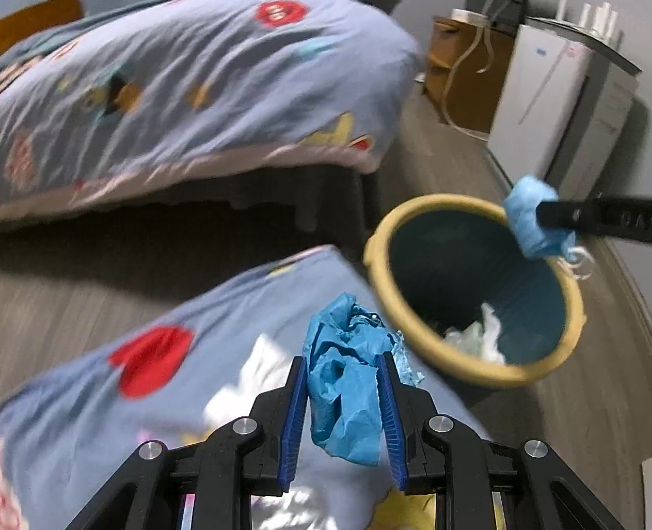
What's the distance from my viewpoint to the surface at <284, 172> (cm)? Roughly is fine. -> About 49 centimetres.
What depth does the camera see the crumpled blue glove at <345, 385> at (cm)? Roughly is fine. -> Approximately 11 centimetres.
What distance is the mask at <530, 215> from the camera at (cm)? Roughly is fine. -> It's about 18 centimetres away.
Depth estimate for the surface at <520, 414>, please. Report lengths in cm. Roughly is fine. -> It's 44 centimetres away.
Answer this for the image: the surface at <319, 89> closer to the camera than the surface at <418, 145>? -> yep
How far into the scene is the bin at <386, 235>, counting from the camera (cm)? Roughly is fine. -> That's 34 centimetres.
